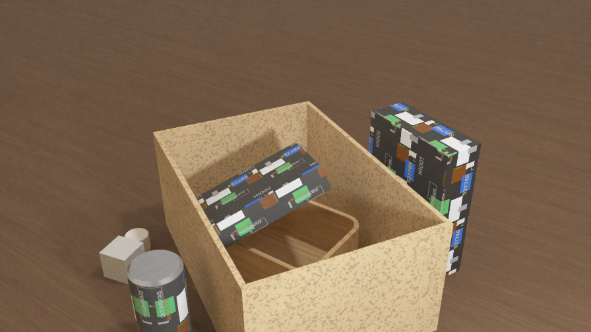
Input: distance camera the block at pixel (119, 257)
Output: ~832 mm
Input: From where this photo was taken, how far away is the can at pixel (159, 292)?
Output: ~679 mm
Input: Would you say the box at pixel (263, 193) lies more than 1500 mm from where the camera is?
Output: no
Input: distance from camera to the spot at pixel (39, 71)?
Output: ~1564 mm
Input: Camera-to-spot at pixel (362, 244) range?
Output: ~901 mm
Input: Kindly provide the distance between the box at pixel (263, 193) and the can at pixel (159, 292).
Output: ~182 mm
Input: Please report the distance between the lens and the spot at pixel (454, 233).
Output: ~821 mm
